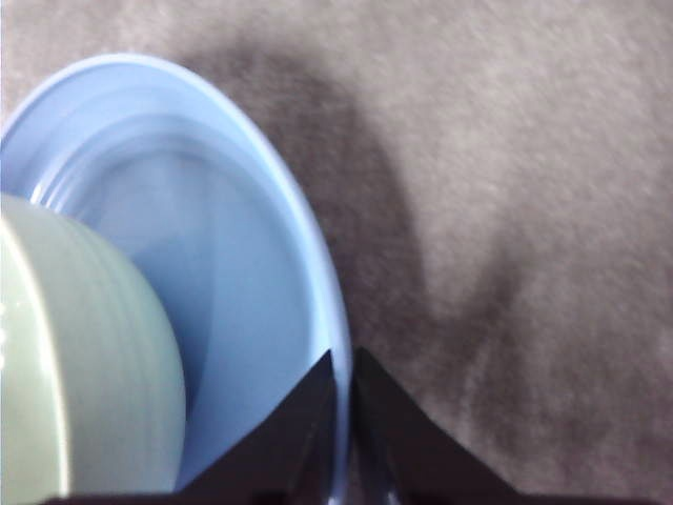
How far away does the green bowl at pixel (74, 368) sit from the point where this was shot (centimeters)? 10.2
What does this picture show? A close view of a blue dish and a pale green bowl or cup on a grey surface, with dark gripper fingers at the bottom edge.
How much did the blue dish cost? I can't tell its price from the photo.
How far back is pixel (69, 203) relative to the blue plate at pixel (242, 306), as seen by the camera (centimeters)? 3.6
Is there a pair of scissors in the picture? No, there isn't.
